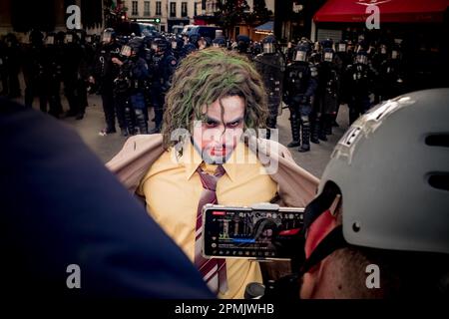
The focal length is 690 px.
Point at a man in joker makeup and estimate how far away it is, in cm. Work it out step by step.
Position in the image: (215, 155)
Endpoints: (209, 49), (219, 296)
Size in pixels = sqrt((219 - 209)^2 + (296 - 49)^2) = 247 px
Real size: about 56.8 cm
Distance from the camera = focal length * real size / size in pixels = 690 * 56.8 / 247 = 158.7 cm
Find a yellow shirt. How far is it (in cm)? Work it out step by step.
Position in the image: (186, 193)
Endpoints: (164, 154), (259, 281)
Size in pixels = sqrt((259 - 164)^2 + (281 - 154)^2) = 159 px
Real size: about 36.0 cm
Distance from the camera = focal length * real size / size in pixels = 690 * 36.0 / 159 = 156.2 cm
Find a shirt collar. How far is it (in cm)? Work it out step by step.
Position in the image: (197, 159)
Endpoints: (182, 159), (246, 158)
Size in pixels = sqrt((246 - 182)^2 + (159 - 158)^2) = 64 px
Real size: about 14.7 cm
Distance from the camera = focal length * real size / size in pixels = 690 * 14.7 / 64 = 158.5 cm
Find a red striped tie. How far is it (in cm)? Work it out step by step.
Position in the image: (202, 263)
Endpoints: (206, 172), (214, 291)
Size in pixels = sqrt((214 - 206)^2 + (291 - 172)^2) = 119 px
Real size: about 25.2 cm
Distance from the camera = focal length * real size / size in pixels = 690 * 25.2 / 119 = 146.1 cm
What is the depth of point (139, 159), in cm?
159.3
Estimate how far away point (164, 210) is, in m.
1.524
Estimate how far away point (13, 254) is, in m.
0.842
